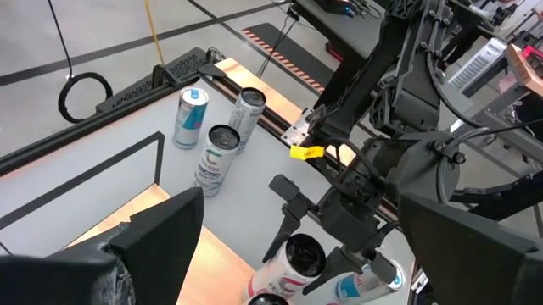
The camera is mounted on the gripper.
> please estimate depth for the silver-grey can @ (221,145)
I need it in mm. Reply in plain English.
The estimated depth of the silver-grey can @ (221,145) from the camera is 447 mm.
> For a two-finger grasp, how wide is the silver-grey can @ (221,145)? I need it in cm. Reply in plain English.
A grasp on the silver-grey can @ (221,145) requires a jaw opening of about 5.0 cm.
